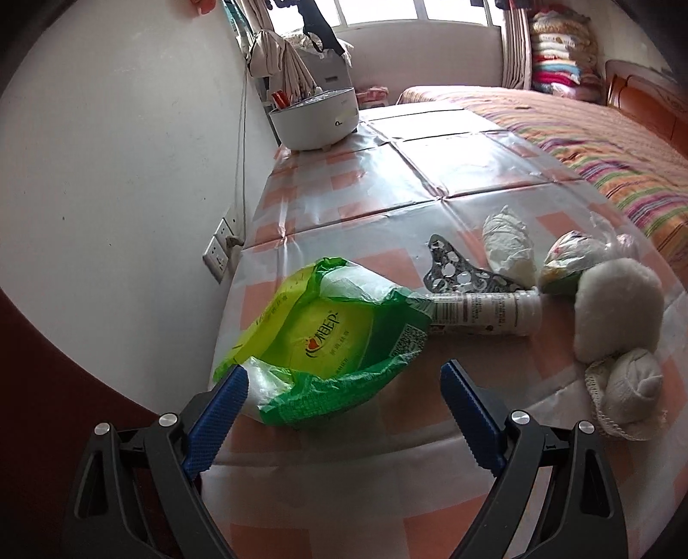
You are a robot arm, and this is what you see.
The range from the camera to point (518, 305) is 146 mm.
Point (531, 277) sits 161 mm from the camera.
Given point (453, 297) and point (459, 190), the farther one from the lens is point (459, 190).
The distance between the lens and the counter at pixel (430, 181) is 333 mm.
